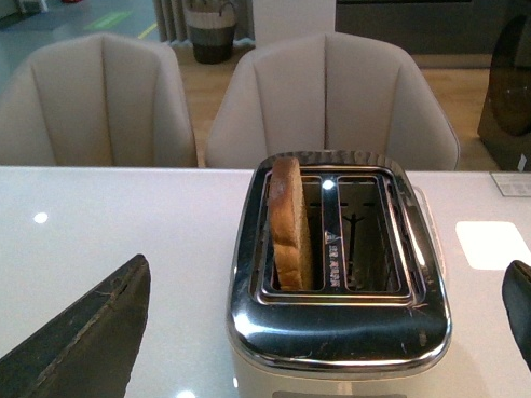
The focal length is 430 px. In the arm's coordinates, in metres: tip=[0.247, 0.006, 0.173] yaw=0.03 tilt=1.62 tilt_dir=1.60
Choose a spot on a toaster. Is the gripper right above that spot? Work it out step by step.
Toaster: at (339, 285)
Going straight down, the gripper lands: below the picture
Error right in the picture: about 0.023 m
Error up in the picture: about 0.156 m
Picture right, in the arm's axes = (cos(yaw), sin(yaw)) = (cos(0.03), sin(0.03)) = (1.000, 0.030)
Picture up, in the arm's axes = (-sin(yaw), cos(yaw)) = (-0.030, 1.000)
Move = error right * picture right + error up * picture up = 0.023 * (1.000, 0.030) + 0.156 * (-0.030, 1.000) = (0.018, 0.157) m
New position = tip + move = (0.247, 0.006) + (0.018, 0.157) = (0.265, 0.163) m
Length of the move = sqrt(0.018^2 + 0.157^2) = 0.158 m
Lined up (within 0.02 m)? 0.158 >= 0.02, so no
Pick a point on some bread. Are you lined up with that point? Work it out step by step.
Bread: at (288, 223)
Going straight down, the gripper lands: below the picture
Error right in the picture: about -0.012 m
Error up in the picture: about 0.187 m
Picture right, in the arm's axes = (cos(yaw), sin(yaw)) = (cos(0.03), sin(0.03)) = (1.000, 0.030)
Picture up, in the arm's axes = (-sin(yaw), cos(yaw)) = (-0.030, 1.000)
Move = error right * picture right + error up * picture up = -0.012 * (1.000, 0.030) + 0.187 * (-0.030, 1.000) = (-0.018, 0.187) m
New position = tip + move = (0.247, 0.006) + (-0.018, 0.187) = (0.229, 0.193) m
Length of the move = sqrt((-0.018)^2 + 0.187^2) = 0.188 m
Lined up (within 0.02 m)? 0.188 >= 0.02, so no
